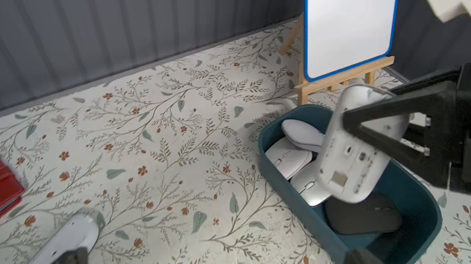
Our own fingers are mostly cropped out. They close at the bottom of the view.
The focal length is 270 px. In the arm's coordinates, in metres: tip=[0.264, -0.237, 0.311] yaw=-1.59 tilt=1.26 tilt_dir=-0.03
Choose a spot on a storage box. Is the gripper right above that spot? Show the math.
Storage box: at (420, 199)
Where the gripper would land: below the image
Gap right in the image: about 0.297 m
Gap up in the image: about 0.153 m
Image right, in the arm's axes = (cos(yaw), sin(yaw)) = (cos(-1.59), sin(-1.59)) = (-0.019, -1.000)
Image up, in the arm's axes = (-sin(yaw), cos(yaw)) = (1.000, -0.019)
Move = gap right * image right + gap up * image up = 0.297 * (-0.019, -1.000) + 0.153 * (1.000, -0.019) = (0.147, -0.300) m
Target = tip + move = (0.264, -0.237) + (0.147, -0.300) = (0.411, -0.537) m
Distance to move = sqrt(0.147^2 + (-0.300)^2) = 0.334 m
Lined up (within 0.02 m)? 0.334 >= 0.02, so no
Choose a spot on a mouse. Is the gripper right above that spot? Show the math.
Mouse: at (343, 178)
Where the gripper would land: below the image
Gap right in the image: about 0.123 m
Gap up in the image: about 0.101 m
Image right, in the arm's axes = (cos(yaw), sin(yaw)) = (cos(-1.59), sin(-1.59)) = (-0.019, -1.000)
Image up, in the arm's axes = (-sin(yaw), cos(yaw)) = (1.000, -0.019)
Move = gap right * image right + gap up * image up = 0.123 * (-0.019, -1.000) + 0.101 * (1.000, -0.019) = (0.099, -0.125) m
Target = tip + move = (0.264, -0.237) + (0.099, -0.125) = (0.363, -0.362) m
Distance to move = sqrt(0.099^2 + (-0.125)^2) = 0.159 m
Lined up (within 0.02 m)? 0.159 >= 0.02, so no
